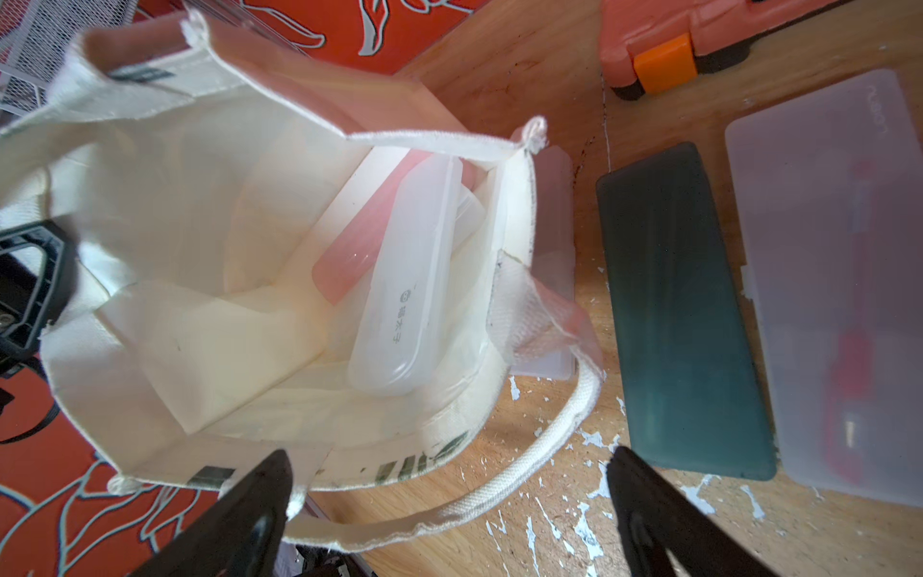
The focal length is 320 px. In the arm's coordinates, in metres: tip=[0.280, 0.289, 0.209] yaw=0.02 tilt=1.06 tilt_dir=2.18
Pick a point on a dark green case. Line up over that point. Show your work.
Dark green case: at (685, 320)
Going straight down, the gripper lands at: (640, 436)
Offset right in the image ≈ 0.038 m
Offset up in the image ≈ 0.064 m
Image right, in the arm's axes = (cos(yaw), sin(yaw)) = (cos(0.02), sin(0.02)) = (1.000, 0.020)
Image up, in the arm's axes = (-sin(yaw), cos(yaw)) = (-0.020, 1.000)
Move = offset right × image right + offset up × image up = 0.038 × (1.000, 0.020) + 0.064 × (-0.020, 1.000) = (0.037, 0.065) m
New position = tip + move = (0.280, 0.289) + (0.037, 0.065) = (0.317, 0.354) m
Length of the move = √(0.037² + 0.065²) = 0.075 m
Lined up to begin with (within 0.02 m)? 0.075 ≥ 0.02, so no
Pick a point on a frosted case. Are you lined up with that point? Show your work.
Frosted case: at (828, 279)
Going straight down, the gripper lands at: (640, 436)
Offset right in the image ≈ 0.103 m
Offset up in the image ≈ 0.076 m
Image right, in the arm's axes = (cos(yaw), sin(yaw)) = (cos(0.02), sin(0.02)) = (1.000, 0.020)
Image up, in the arm's axes = (-sin(yaw), cos(yaw)) = (-0.020, 1.000)
Move = offset right × image right + offset up × image up = 0.103 × (1.000, 0.020) + 0.076 × (-0.020, 1.000) = (0.101, 0.078) m
New position = tip + move = (0.280, 0.289) + (0.101, 0.078) = (0.381, 0.367) m
Length of the move = √(0.101² + 0.078²) = 0.128 m
Lined up (within 0.02 m)? 0.128 ≥ 0.02, so no
